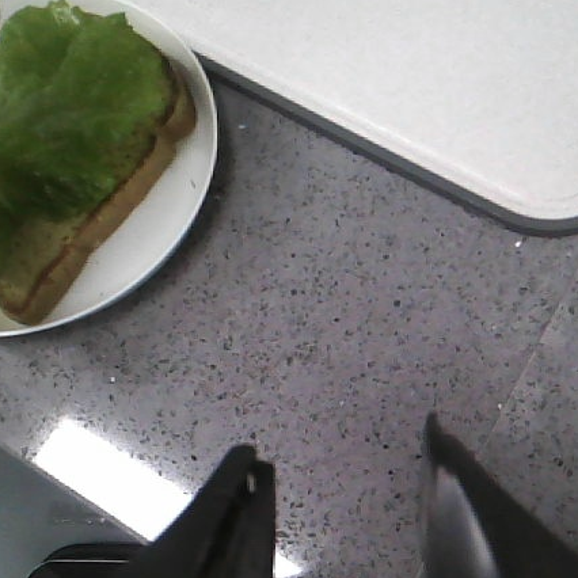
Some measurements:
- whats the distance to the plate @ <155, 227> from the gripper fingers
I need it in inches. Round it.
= 9
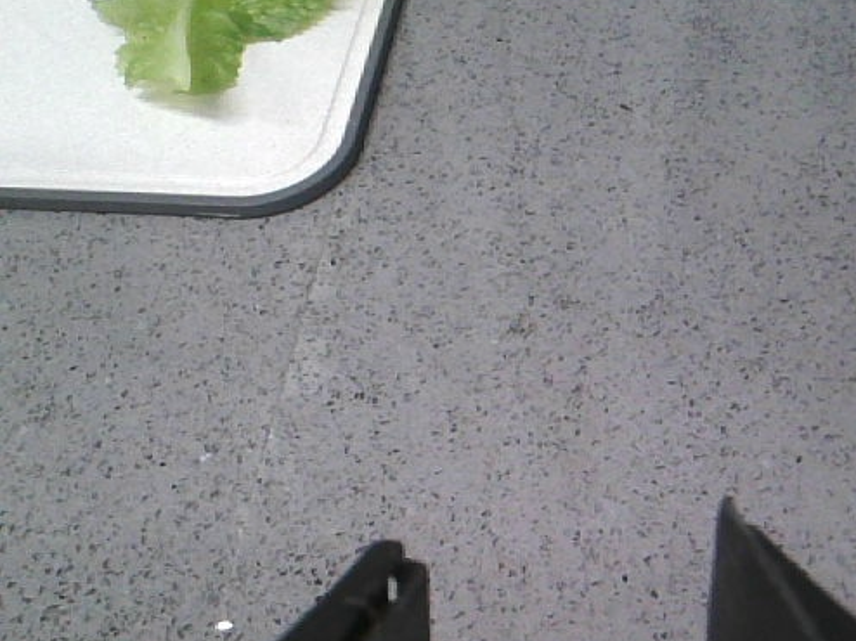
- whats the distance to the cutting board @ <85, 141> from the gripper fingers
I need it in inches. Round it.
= 14
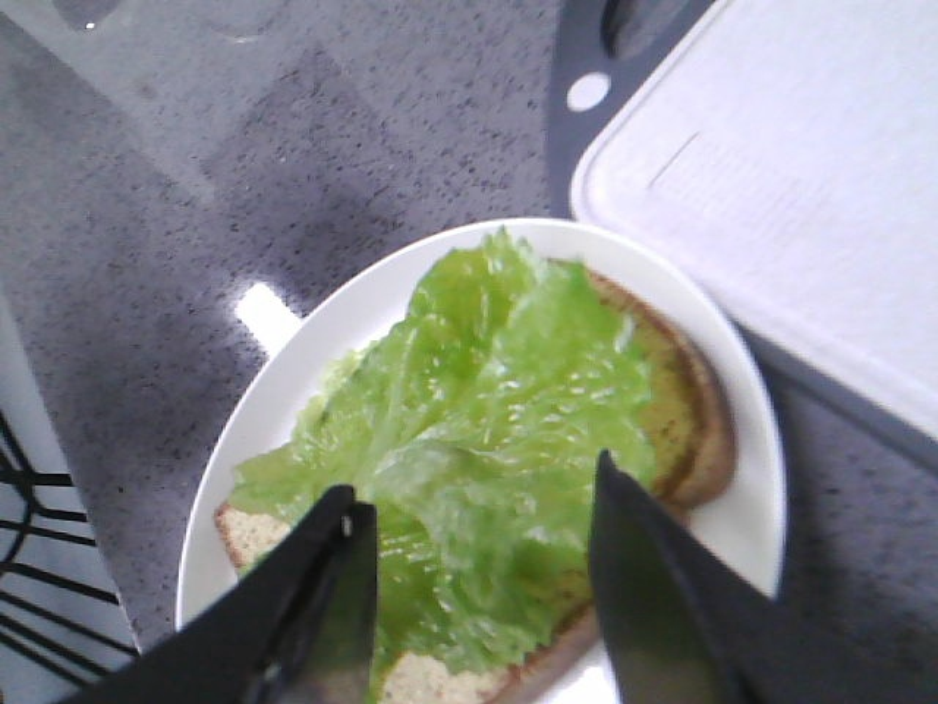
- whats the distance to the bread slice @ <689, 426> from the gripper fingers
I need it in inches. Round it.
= 3
